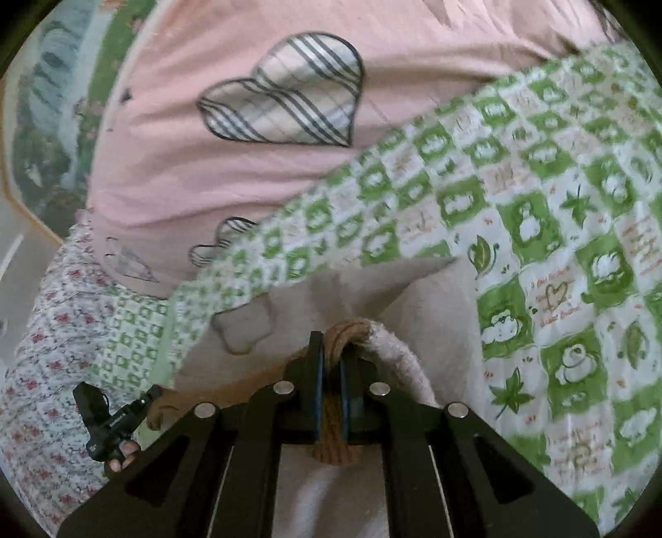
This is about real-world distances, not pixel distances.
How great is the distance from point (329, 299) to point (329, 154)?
20.0 centimetres

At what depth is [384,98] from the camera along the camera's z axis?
9.45 inches

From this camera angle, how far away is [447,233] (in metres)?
0.167

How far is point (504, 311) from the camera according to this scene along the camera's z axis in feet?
0.419

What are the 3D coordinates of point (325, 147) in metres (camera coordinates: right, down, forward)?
(-0.004, -0.163, 0.303)

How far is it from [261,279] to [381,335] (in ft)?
0.855

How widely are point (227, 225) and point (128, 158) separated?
8.62 inches

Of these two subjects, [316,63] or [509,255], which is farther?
[316,63]

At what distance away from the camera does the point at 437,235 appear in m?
0.172

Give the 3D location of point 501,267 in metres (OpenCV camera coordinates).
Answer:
(0.110, -0.003, 0.135)

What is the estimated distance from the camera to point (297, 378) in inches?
3.35

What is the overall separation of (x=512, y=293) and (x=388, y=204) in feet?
0.480

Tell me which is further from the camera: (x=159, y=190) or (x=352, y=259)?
(x=159, y=190)

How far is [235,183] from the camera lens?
13.48 inches

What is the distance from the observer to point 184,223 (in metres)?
0.395

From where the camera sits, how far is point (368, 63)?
0.635 ft

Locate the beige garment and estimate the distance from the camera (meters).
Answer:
(435, 298), 0.140 meters

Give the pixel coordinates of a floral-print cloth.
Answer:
(54, 352)

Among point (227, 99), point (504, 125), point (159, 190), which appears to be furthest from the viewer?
point (159, 190)
